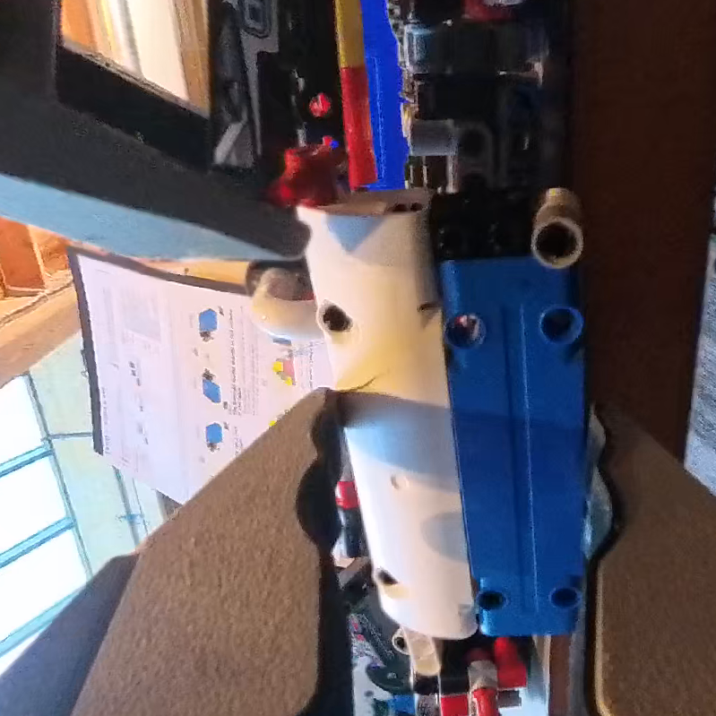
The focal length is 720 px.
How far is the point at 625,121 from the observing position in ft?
0.46

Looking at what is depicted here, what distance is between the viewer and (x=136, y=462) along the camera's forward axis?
101.4 centimetres

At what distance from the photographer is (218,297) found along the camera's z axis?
830mm

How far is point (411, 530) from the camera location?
145mm

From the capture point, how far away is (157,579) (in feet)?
0.30

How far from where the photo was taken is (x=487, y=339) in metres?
0.12

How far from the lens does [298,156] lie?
0.12 metres

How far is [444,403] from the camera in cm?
13.1
